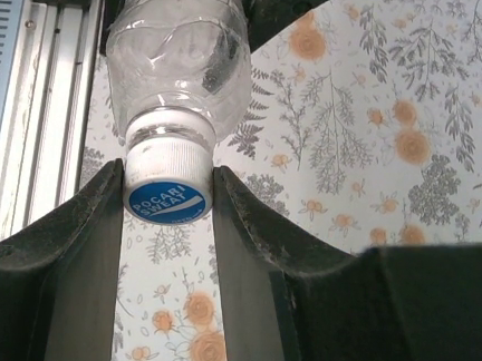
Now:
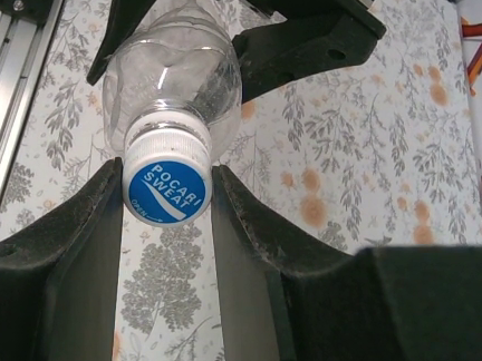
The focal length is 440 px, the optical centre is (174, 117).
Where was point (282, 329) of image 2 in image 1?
on the gripper
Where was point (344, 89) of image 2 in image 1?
[434, 1]
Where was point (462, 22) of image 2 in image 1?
out of view
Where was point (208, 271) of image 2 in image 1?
hidden
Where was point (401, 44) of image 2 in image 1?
out of view
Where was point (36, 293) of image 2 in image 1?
on the gripper
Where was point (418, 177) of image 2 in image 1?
out of view
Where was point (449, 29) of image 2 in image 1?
out of view
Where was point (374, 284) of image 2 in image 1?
on the gripper
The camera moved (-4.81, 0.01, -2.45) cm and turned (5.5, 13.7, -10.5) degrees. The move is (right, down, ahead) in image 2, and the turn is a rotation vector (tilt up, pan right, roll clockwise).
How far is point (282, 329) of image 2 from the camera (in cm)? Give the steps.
In image 1: it moves with the camera, so can't triangulate
Depth: about 5.7 cm
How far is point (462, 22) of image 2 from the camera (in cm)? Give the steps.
In image 1: out of view, so can't triangulate
Depth: about 88.3 cm
